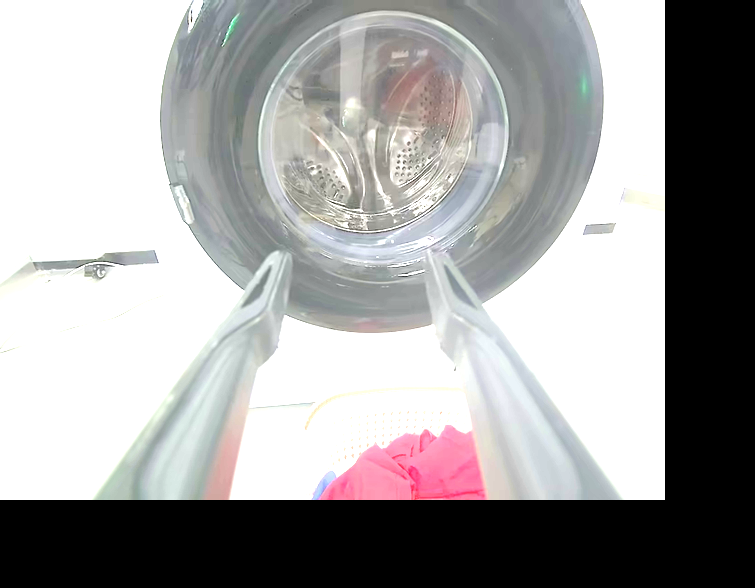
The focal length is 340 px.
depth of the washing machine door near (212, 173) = 15.6 inches
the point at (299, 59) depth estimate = 14.4 inches
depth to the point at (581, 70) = 12.6 inches
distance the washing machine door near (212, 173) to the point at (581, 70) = 16.3 inches
